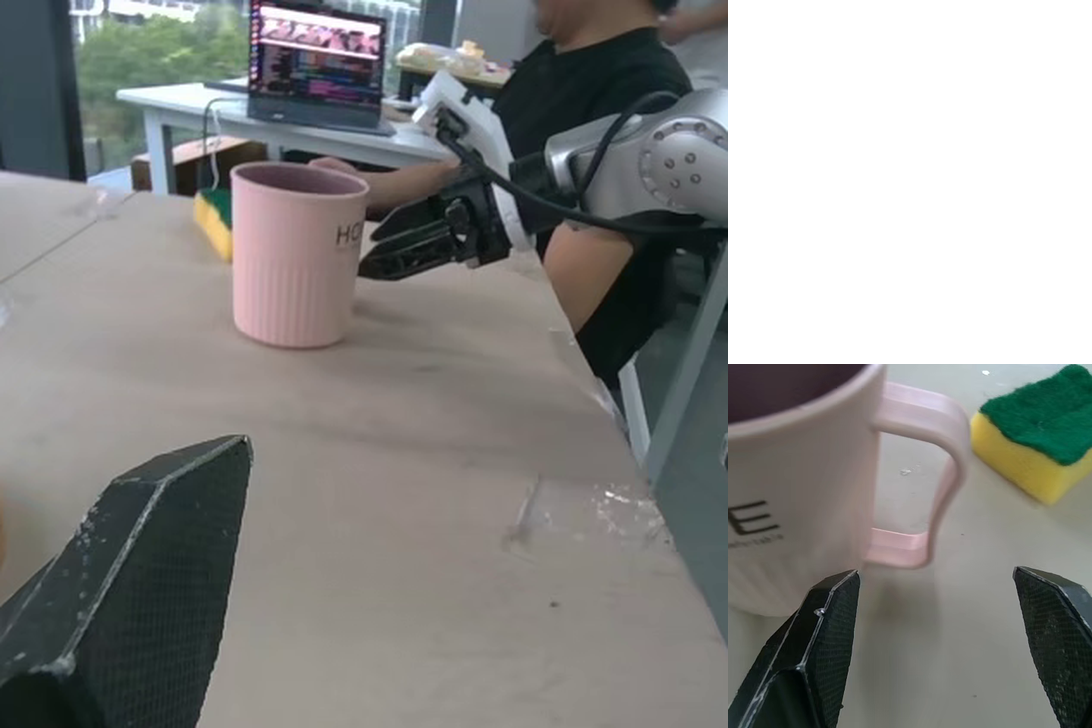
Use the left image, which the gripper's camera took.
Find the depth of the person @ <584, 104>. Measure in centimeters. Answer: 87.1 centimeters
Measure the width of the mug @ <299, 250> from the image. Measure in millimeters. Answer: 71 millimeters
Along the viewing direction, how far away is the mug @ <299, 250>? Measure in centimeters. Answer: 36.4 centimeters
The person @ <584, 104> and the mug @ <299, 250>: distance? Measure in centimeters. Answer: 65.1 centimeters
